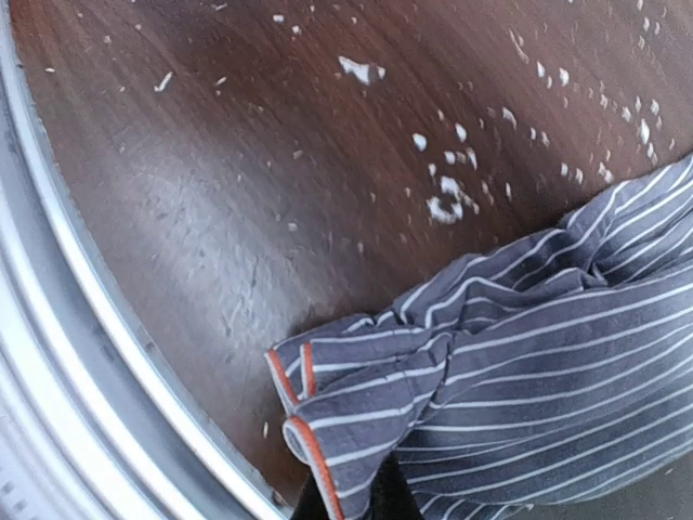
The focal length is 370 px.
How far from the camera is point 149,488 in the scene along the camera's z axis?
105mm

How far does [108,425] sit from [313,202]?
110mm

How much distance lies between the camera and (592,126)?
0.103 metres

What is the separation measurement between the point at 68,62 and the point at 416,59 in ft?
0.446

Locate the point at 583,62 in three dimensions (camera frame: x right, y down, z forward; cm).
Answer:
(8.4, -7.1, 10.3)

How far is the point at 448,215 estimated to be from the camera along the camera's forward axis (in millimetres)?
103

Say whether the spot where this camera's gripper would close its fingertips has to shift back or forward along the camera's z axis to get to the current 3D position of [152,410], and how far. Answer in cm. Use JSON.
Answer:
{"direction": "forward", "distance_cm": 1.8}

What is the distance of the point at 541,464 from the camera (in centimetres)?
9.9

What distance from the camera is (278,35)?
0.339 ft

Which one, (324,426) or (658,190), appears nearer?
(324,426)

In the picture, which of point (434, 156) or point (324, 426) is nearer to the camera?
point (324, 426)

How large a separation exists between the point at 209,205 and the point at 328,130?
0.042m

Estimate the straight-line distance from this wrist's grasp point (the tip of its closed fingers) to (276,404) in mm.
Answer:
29

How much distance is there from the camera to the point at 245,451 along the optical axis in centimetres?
10.4

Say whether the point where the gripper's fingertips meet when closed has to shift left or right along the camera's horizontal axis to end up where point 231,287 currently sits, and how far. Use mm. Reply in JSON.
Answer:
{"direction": "left", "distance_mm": 37}

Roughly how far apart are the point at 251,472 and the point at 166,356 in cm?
4.8

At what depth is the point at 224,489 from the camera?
0.111 m

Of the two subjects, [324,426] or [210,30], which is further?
[210,30]

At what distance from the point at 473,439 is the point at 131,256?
122mm

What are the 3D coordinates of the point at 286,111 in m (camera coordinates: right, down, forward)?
(-0.020, -0.044, 0.104)

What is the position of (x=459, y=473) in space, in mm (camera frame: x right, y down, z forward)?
(35, 69, 100)

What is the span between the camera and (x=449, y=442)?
0.099 m

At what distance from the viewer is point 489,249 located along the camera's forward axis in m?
0.103

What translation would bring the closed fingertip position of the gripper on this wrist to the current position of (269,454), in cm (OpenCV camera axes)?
(-2.8, 0.8, 1.2)

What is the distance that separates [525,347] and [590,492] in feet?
0.251
